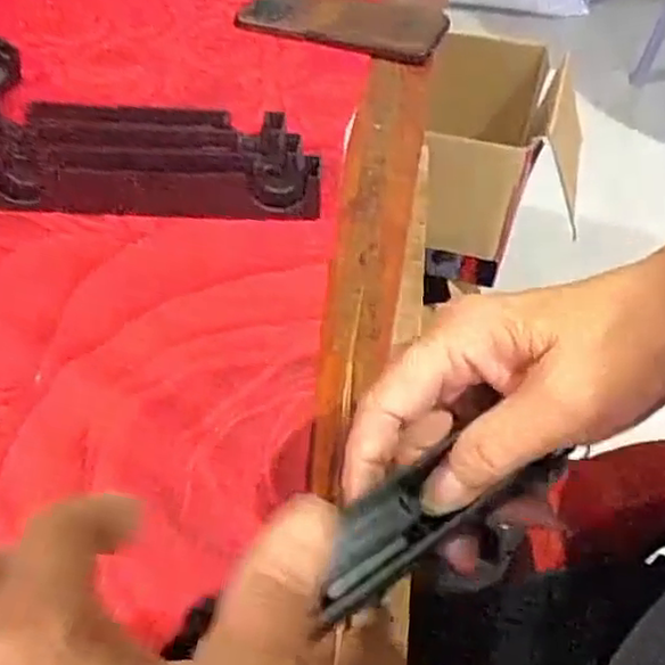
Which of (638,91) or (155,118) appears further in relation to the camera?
(638,91)

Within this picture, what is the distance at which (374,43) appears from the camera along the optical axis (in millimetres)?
595

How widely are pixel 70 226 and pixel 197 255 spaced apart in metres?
0.078

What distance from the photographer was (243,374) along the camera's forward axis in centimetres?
36.6

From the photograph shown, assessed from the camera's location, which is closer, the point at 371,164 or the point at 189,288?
the point at 189,288

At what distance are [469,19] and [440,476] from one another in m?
1.602

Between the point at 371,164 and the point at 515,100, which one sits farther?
the point at 515,100

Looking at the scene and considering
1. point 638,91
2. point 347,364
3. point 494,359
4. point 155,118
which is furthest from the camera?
point 638,91

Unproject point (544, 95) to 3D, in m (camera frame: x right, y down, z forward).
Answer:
(0.242, -0.271, 0.876)

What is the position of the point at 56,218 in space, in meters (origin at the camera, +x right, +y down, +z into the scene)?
(-0.160, -0.066, 0.438)

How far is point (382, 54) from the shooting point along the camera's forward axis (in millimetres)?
594

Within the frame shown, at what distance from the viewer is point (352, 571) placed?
25.2 cm

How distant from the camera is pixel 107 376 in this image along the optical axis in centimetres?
36.1

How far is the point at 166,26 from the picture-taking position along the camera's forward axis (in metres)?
0.621

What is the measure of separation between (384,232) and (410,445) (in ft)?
0.624

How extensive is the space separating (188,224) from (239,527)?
198 mm

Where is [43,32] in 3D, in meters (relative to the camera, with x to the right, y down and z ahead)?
(-0.223, -0.232, 0.586)

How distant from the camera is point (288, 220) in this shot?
1.448 feet

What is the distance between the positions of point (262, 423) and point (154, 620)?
0.321 feet

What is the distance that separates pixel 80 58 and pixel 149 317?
28.2 cm

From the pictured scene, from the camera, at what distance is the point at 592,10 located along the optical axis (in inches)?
71.19

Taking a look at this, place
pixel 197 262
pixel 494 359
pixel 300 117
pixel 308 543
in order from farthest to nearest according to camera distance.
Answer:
pixel 300 117 → pixel 197 262 → pixel 494 359 → pixel 308 543

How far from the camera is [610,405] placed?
0.793 feet
